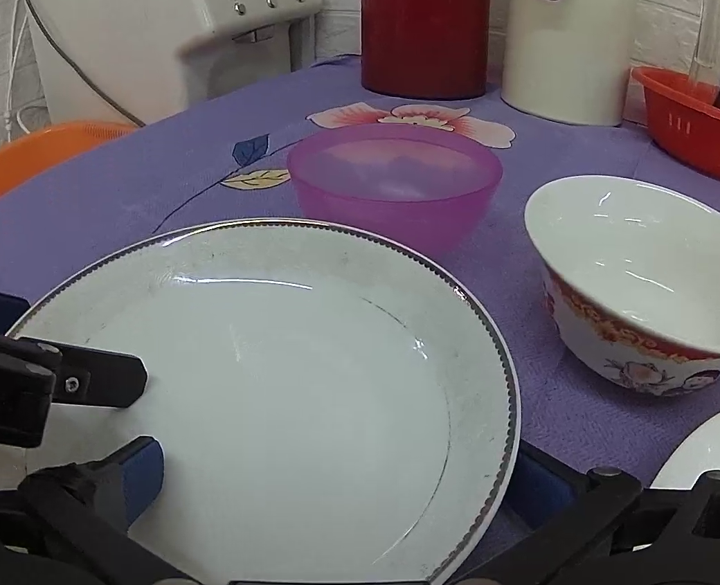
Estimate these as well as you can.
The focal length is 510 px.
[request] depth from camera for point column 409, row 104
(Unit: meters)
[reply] 0.457
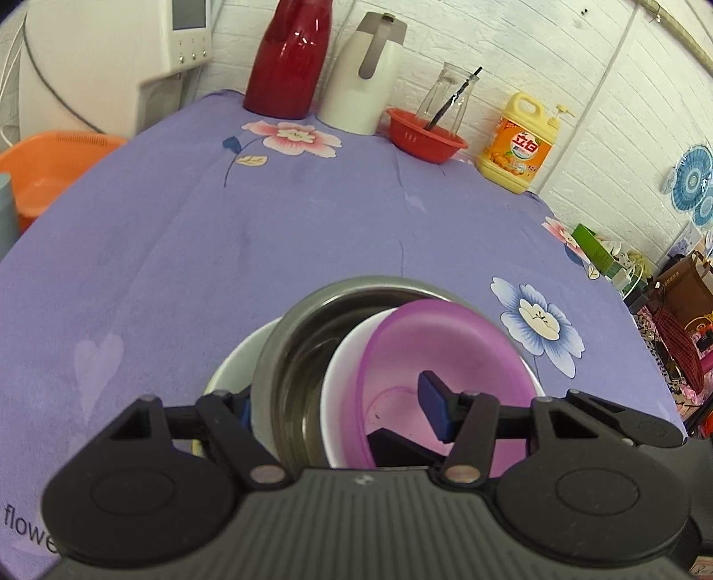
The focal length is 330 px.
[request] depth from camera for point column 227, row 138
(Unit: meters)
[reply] 0.396
